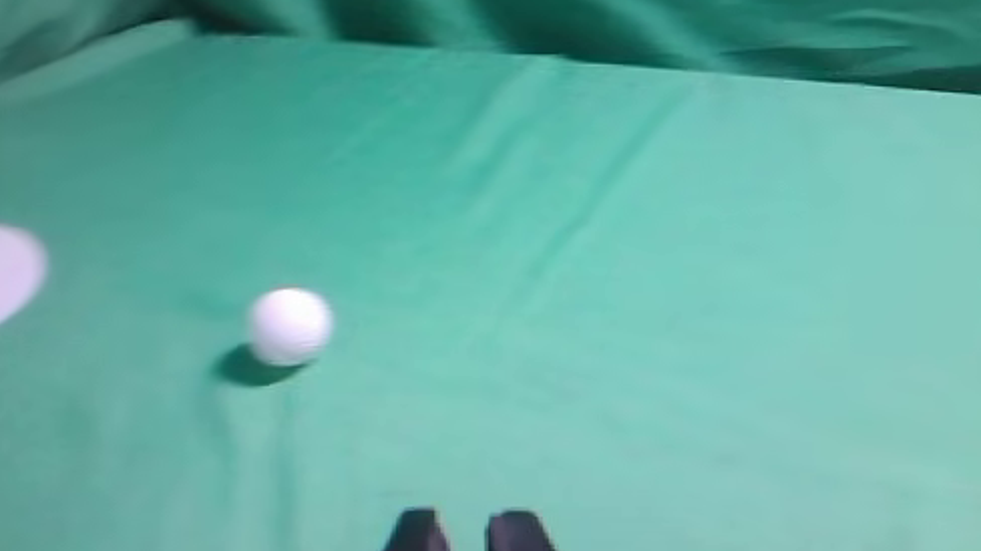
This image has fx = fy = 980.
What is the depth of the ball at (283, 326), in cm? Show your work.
Actual size: about 4.3 cm
Opposite edges: (248, 326), (332, 326)
Size in pixels = 332 - 248 = 84 px
Distance = focal length * actual size / size in pixels = 980 * 4.3 / 84 = 50.2 cm
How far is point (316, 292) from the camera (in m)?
0.574
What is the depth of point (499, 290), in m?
0.547
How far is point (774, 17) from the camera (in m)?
0.721
